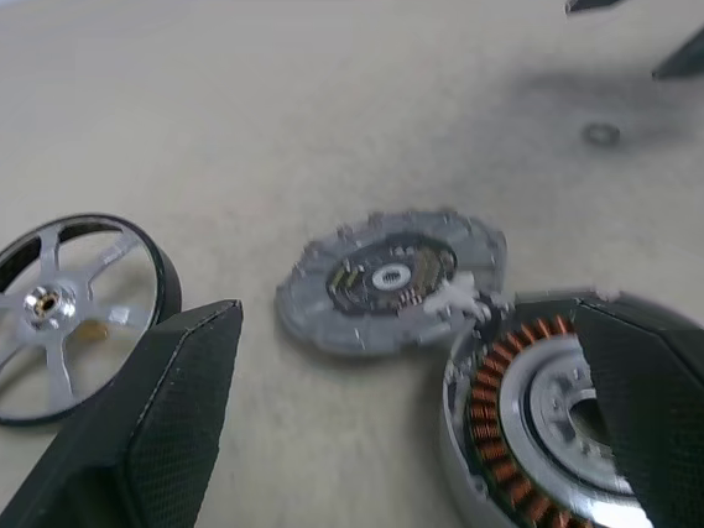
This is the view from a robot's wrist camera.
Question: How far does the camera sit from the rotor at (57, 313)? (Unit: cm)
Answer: 17.4 centimetres

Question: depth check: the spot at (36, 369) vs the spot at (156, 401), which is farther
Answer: the spot at (36, 369)

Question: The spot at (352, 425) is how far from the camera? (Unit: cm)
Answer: 15.7 centimetres

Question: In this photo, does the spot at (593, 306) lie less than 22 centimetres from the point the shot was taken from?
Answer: yes

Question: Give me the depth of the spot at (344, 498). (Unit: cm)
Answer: 14.0 centimetres

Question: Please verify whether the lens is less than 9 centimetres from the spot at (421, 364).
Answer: no

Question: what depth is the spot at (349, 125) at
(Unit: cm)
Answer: 29.0 centimetres

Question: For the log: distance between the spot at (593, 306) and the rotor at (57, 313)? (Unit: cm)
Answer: 17.3 centimetres

